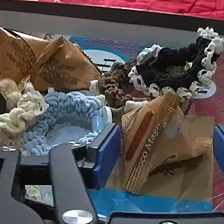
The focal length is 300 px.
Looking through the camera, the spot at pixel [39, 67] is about twenty-two centimetres away.
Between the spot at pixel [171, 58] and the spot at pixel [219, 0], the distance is twenty-three centimetres.
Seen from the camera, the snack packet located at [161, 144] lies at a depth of sixteen centimetres.
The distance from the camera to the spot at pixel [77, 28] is thirty centimetres.
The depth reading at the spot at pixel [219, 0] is forty centimetres.
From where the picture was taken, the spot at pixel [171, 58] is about twenty-three centimetres away.
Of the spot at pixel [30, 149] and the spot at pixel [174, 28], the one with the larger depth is the spot at pixel [174, 28].
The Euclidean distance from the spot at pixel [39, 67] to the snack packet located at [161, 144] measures eleven centimetres.
